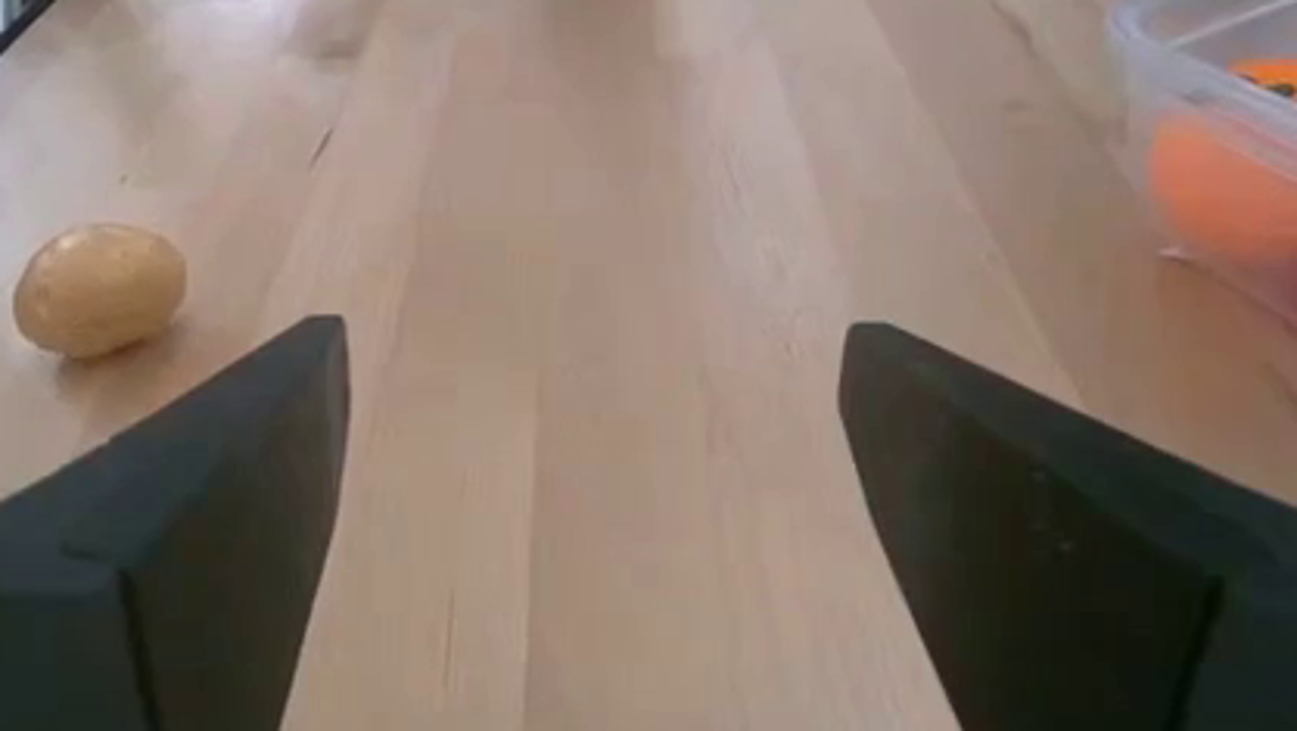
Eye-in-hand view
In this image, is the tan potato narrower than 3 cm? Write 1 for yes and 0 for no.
0
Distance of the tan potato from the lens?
33.0 cm
